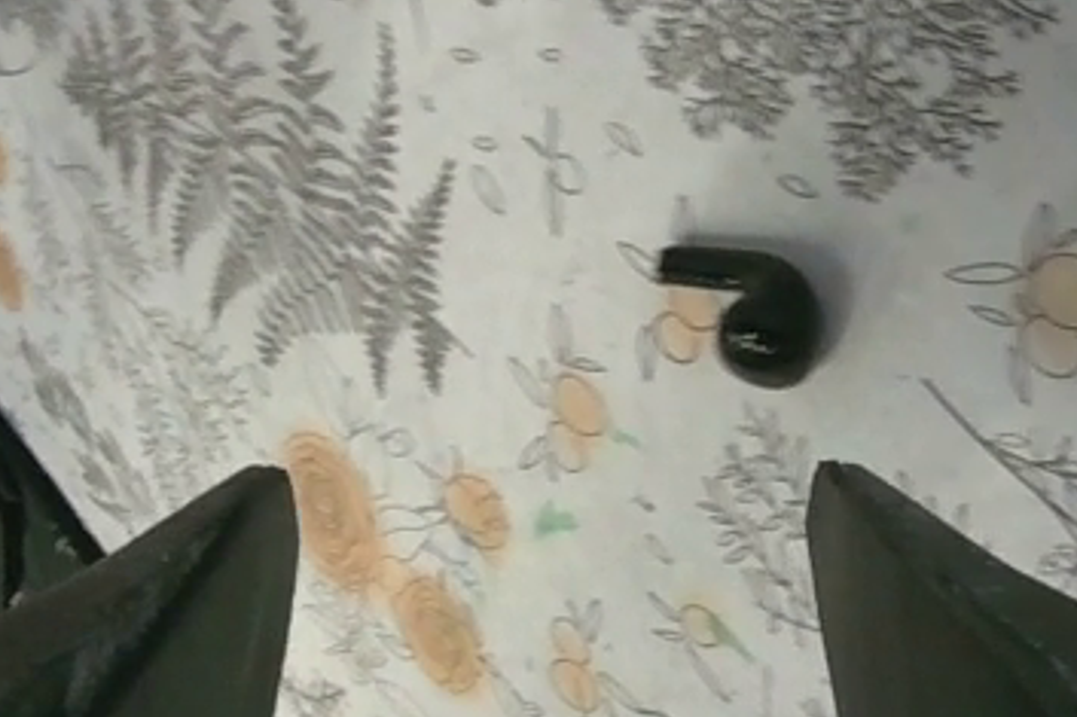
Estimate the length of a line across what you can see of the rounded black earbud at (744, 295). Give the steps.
True span ≈ 2.4 cm
Edges: (707, 248), (808, 374)
Span in the image = √((808 - 707)² + (374 - 248)²) = 161 px
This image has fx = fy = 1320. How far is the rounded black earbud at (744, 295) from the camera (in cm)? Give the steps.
Distance = focal length · true span / span in the image = 1320 · 2.4 / 161 = 19.7 cm
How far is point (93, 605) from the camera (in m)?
0.100
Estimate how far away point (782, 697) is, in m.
0.217
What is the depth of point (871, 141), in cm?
17.4
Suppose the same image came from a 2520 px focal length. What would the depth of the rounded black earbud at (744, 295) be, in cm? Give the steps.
Distance = focal length · true span / span in the image = 2520 · 2.4 / 161 = 37.6 cm
